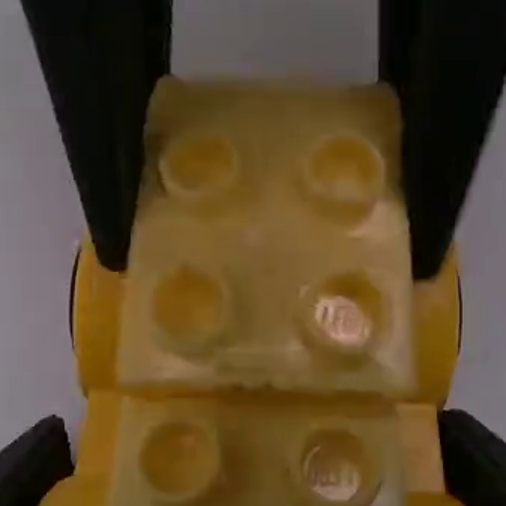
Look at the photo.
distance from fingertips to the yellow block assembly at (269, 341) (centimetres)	4
